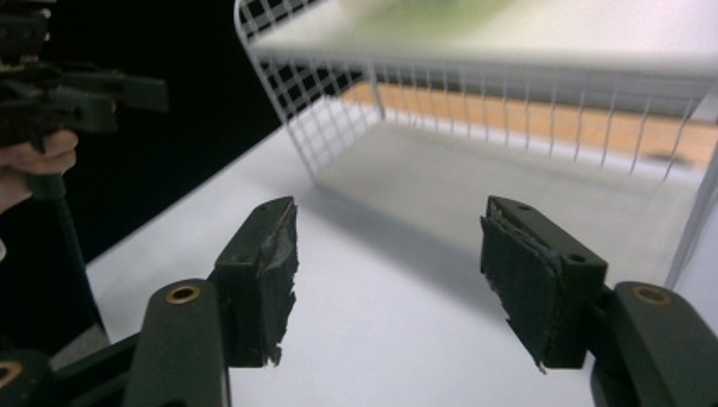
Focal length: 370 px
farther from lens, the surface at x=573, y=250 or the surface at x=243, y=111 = surface at x=243, y=111
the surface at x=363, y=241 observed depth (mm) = 411
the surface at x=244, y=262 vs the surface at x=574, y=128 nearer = surface at x=244, y=262
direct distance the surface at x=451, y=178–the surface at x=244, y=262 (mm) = 372
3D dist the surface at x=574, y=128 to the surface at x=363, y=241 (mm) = 267
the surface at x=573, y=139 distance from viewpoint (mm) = 400
